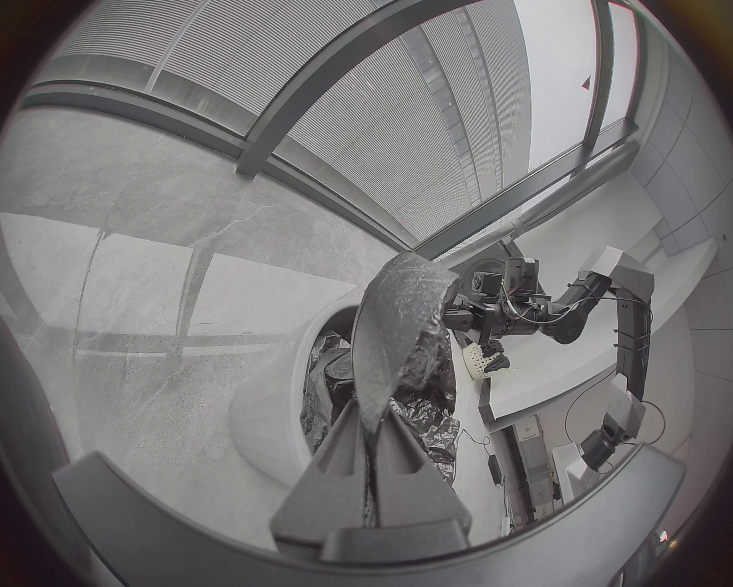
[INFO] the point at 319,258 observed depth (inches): 24.7
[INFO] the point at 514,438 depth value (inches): 60.0
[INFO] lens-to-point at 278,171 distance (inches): 24.4
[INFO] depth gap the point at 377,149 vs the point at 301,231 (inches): 4.3
